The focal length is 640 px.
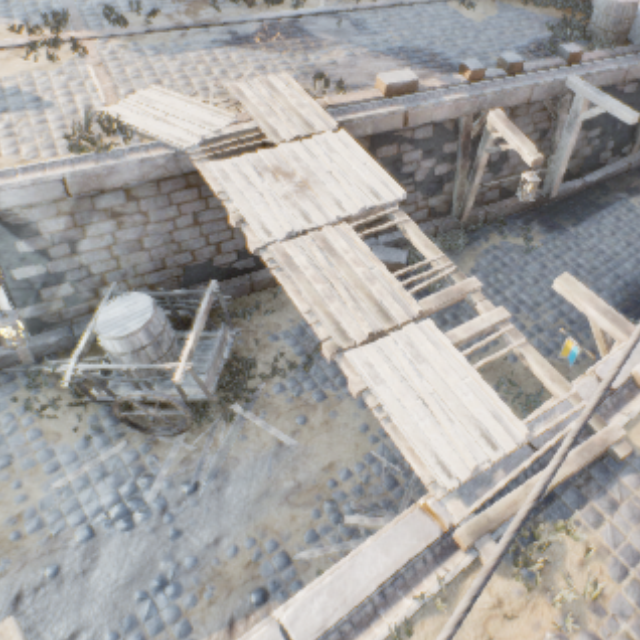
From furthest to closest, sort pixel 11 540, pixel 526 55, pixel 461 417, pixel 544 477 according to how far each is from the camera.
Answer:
pixel 526 55
pixel 11 540
pixel 461 417
pixel 544 477

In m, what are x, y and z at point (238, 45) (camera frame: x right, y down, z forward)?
(-1.62, -5.73, 13.27)

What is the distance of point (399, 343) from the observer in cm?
797

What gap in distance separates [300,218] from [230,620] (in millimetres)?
5575

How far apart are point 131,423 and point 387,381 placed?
516cm

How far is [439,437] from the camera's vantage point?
7.17 m

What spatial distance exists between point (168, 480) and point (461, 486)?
214 inches

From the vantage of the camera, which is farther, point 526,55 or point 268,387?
point 526,55

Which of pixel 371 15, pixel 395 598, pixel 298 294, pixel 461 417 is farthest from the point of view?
pixel 371 15

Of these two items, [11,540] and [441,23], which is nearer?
[11,540]

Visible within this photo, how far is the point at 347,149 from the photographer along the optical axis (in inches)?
416

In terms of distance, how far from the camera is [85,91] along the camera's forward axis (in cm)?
1186

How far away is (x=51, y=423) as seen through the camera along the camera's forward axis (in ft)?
37.4

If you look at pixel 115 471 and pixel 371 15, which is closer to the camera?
pixel 115 471

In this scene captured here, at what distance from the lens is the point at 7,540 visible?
10221mm

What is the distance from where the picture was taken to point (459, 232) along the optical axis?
14175mm

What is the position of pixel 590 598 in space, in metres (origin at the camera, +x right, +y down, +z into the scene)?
(2.70, 2.73, 6.30)

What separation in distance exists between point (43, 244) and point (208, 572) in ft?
18.7

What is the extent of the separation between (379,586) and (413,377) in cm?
231

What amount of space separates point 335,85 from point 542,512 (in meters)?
8.95

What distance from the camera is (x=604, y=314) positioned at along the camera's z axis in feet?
28.0

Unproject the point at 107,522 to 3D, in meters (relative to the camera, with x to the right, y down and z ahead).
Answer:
(-2.97, 2.87, 10.36)

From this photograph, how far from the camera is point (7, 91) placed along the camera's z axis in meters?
11.7
